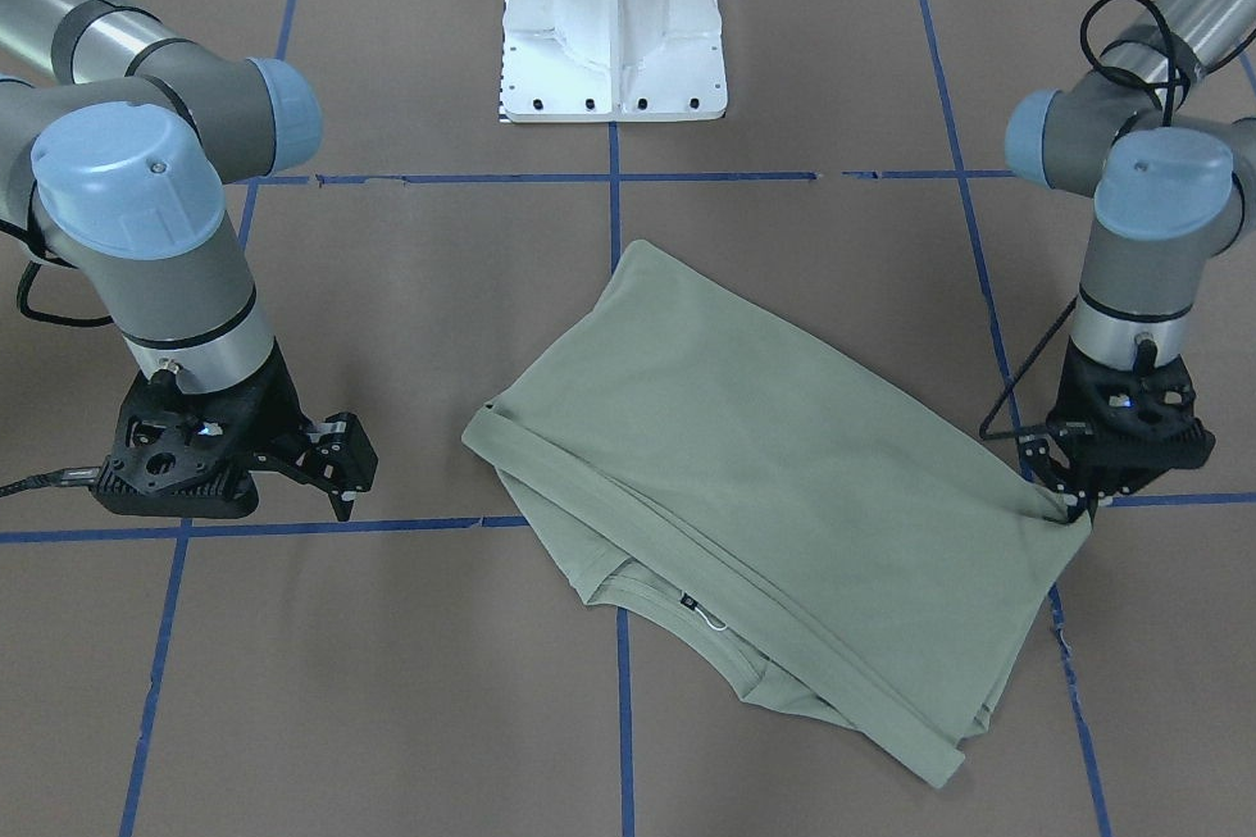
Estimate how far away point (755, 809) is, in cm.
73.1
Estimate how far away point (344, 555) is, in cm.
81.0
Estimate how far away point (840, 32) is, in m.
1.115
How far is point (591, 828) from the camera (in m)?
0.724
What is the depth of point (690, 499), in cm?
83.4
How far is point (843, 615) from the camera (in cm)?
79.7
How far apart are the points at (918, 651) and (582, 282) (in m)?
0.492
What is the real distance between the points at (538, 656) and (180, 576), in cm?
33.1
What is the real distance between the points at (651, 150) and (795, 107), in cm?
18.8
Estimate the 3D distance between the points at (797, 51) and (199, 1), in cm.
73.4
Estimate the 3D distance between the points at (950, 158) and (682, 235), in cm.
33.4
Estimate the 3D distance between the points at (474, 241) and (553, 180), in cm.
11.4
